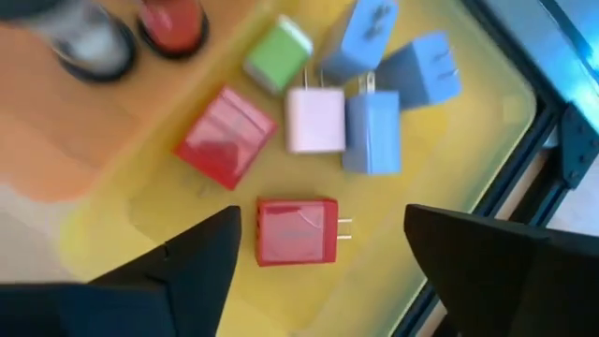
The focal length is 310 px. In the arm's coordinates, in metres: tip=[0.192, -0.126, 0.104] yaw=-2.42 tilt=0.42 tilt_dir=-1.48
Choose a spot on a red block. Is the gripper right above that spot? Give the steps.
Red block: at (295, 230)
Where the gripper would land: (269, 188)
Offset right in the image: about 0.013 m
Offset up in the image: about -0.026 m
Image right, in the arm's axes = (cos(yaw), sin(yaw)) = (cos(-2.42), sin(-2.42)) = (-0.751, -0.661)
Image up, in the arm's axes = (-sin(yaw), cos(yaw)) = (0.661, -0.751)
Move = offset right * image right + offset up * image up = 0.013 * (-0.751, -0.661) + (-0.026) * (0.661, -0.751) = (-0.027, 0.011) m
Target = tip + move = (0.192, -0.126) + (-0.027, 0.011) = (0.165, -0.115) m
Length of the move = sqrt((-0.027)^2 + 0.011^2) = 0.029 m
Lined up (within 0.02 m)? 0.029 >= 0.02, so no
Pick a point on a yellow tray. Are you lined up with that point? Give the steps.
Yellow tray: at (487, 122)
Where the gripper would land: (269, 188)
Offset right in the image: about 0.205 m
Offset up in the image: about 0.058 m
Image right, in the arm's axes = (cos(yaw), sin(yaw)) = (cos(-2.42), sin(-2.42)) = (-0.751, -0.661)
Image up, in the arm's axes = (-sin(yaw), cos(yaw)) = (0.661, -0.751)
Move = offset right * image right + offset up * image up = 0.205 * (-0.751, -0.661) + 0.058 * (0.661, -0.751) = (-0.116, -0.179) m
Target = tip + move = (0.192, -0.126) + (-0.116, -0.179) = (0.076, -0.305) m
Length of the move = sqrt((-0.116)^2 + (-0.179)^2) = 0.213 m
Lined up (within 0.02 m)? 0.213 >= 0.02, so no
